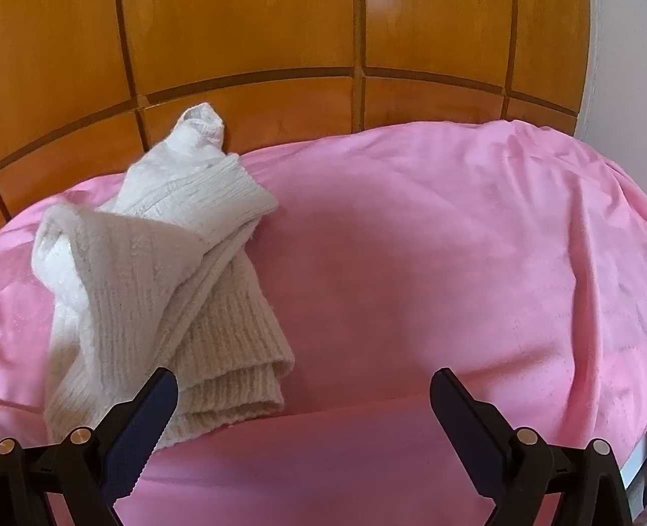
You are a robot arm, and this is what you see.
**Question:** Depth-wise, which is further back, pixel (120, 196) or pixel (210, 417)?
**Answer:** pixel (120, 196)

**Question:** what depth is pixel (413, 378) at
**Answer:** ~207 millimeters

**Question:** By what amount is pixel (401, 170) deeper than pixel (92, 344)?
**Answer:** ~302 millimeters

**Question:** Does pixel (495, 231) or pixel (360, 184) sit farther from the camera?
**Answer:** pixel (360, 184)

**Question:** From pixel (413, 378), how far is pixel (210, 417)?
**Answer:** ~142 millimeters

